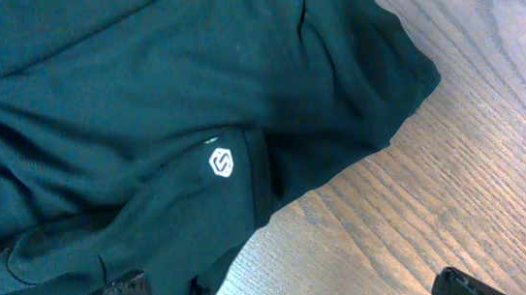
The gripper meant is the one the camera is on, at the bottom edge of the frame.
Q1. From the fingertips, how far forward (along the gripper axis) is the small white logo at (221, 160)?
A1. Roughly 12 centimetres.

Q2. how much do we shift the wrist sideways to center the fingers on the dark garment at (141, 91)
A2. It comes to 11 centimetres left.

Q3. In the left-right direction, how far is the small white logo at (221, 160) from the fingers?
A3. From here, 5 centimetres left.

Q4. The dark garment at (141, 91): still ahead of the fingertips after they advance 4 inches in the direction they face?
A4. Yep.

